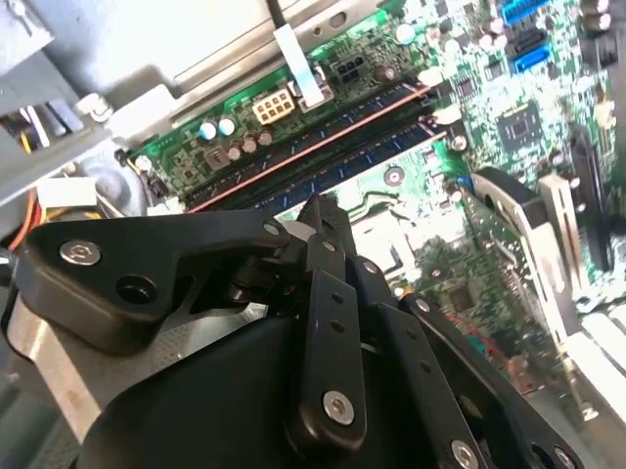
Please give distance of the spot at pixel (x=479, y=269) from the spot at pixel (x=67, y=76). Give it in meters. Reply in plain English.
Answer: Between the spot at pixel (x=479, y=269) and the spot at pixel (x=67, y=76), the distance is 0.268 m.
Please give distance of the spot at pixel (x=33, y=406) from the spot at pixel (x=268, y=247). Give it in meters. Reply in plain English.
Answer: Between the spot at pixel (x=33, y=406) and the spot at pixel (x=268, y=247), the distance is 0.188 m.
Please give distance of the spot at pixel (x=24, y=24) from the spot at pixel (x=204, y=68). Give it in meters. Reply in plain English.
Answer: Between the spot at pixel (x=24, y=24) and the spot at pixel (x=204, y=68), the distance is 0.080 m.
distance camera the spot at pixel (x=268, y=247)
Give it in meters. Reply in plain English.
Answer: The distance between the lens and the spot at pixel (x=268, y=247) is 0.107 m.
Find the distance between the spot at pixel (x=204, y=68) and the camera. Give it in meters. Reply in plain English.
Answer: Seen from the camera, the spot at pixel (x=204, y=68) lies at a depth of 0.203 m.
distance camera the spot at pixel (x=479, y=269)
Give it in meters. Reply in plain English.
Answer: Seen from the camera, the spot at pixel (x=479, y=269) lies at a depth of 0.255 m.
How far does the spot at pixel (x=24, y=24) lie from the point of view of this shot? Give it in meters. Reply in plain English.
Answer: The spot at pixel (x=24, y=24) lies at roughly 0.140 m from the camera.
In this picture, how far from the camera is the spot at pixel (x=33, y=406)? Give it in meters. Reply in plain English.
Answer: Looking through the camera, the spot at pixel (x=33, y=406) is about 0.203 m away.
